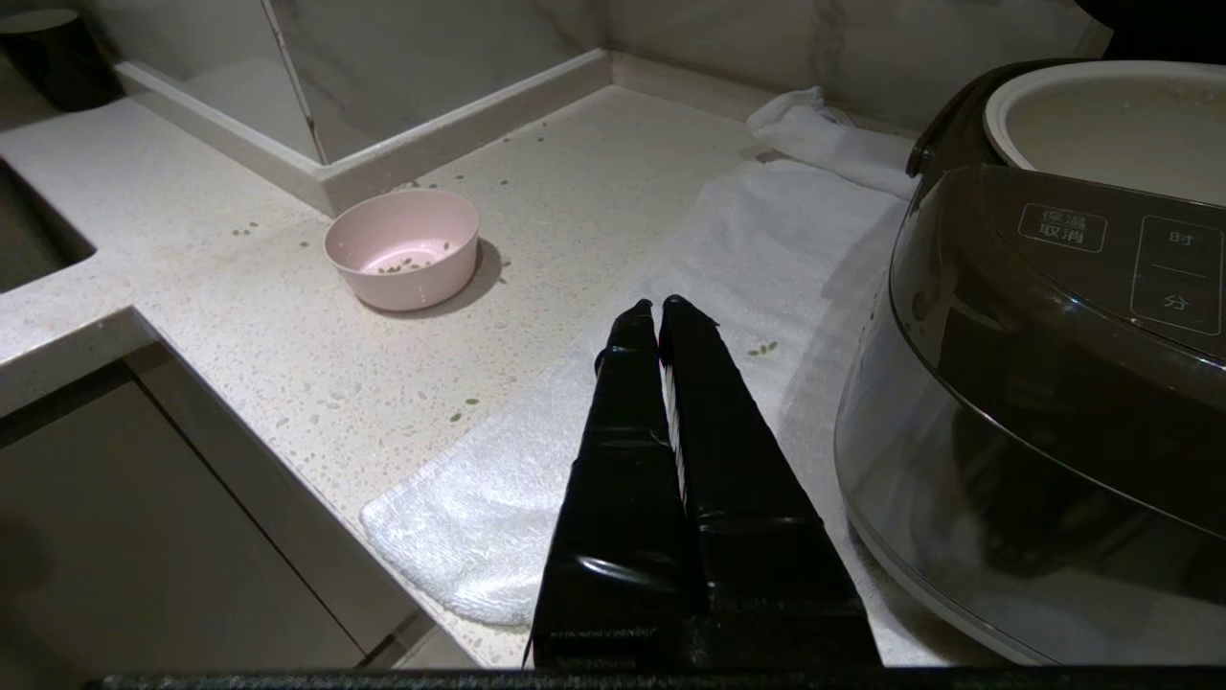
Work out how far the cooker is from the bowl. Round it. 48 centimeters
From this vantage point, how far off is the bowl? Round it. 53 centimeters
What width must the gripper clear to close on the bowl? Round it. 12 centimeters
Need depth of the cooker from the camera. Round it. 17 centimeters
